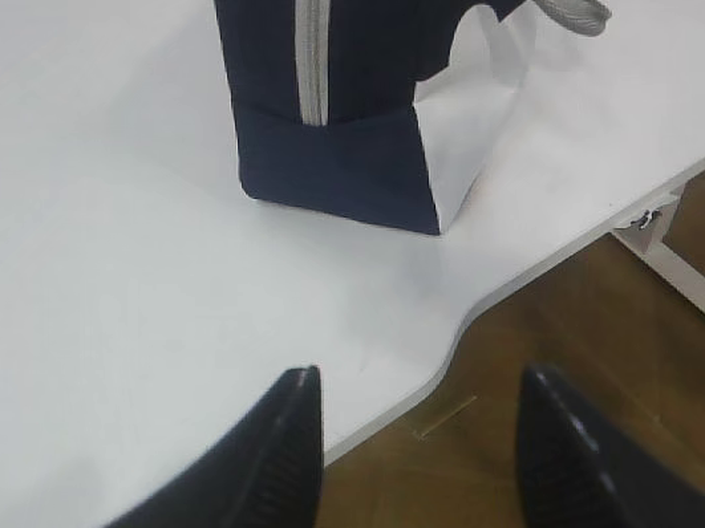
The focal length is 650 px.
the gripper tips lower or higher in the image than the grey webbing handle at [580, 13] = Lower.
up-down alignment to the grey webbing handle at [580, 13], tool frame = Up by 60 mm.
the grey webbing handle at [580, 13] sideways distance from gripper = Right by 87 mm.
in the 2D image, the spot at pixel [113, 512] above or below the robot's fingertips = Below.
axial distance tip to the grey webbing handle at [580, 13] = 266 mm.
